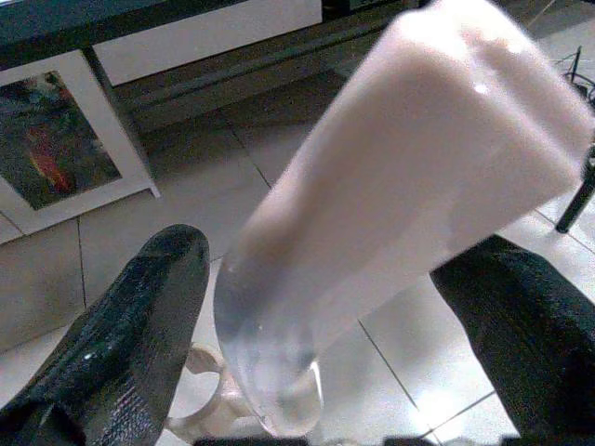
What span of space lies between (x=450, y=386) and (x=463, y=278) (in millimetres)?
678

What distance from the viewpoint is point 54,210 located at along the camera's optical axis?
950 millimetres

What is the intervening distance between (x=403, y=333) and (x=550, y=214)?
45.9 cm

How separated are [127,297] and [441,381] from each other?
0.713m

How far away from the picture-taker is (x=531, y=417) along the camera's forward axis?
0.066m

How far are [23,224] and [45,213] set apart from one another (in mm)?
57

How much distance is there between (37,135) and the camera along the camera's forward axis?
848 mm

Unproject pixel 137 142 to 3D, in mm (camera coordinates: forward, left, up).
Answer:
(1044, 444, 211)

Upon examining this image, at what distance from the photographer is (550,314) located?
6.2 cm

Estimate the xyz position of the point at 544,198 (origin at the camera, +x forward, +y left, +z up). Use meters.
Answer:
(0.060, -0.040, 0.003)

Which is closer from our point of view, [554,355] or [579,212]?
[554,355]

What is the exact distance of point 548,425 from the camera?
2.44 inches

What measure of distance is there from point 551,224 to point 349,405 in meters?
0.602

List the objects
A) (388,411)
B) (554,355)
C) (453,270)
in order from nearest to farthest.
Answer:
(554,355) → (453,270) → (388,411)

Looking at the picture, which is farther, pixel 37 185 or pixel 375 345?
pixel 37 185

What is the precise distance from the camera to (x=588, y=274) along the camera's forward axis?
753 millimetres

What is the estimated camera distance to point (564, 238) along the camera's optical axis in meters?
0.813

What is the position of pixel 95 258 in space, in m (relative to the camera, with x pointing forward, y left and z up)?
(0.931, 0.500, -0.100)

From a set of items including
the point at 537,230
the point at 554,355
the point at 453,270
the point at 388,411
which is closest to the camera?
the point at 554,355

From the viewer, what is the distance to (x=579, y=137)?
6.4 cm

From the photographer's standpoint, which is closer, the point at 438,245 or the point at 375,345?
the point at 438,245

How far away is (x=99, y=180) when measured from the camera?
96.6cm

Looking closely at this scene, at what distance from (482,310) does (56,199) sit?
42.64 inches
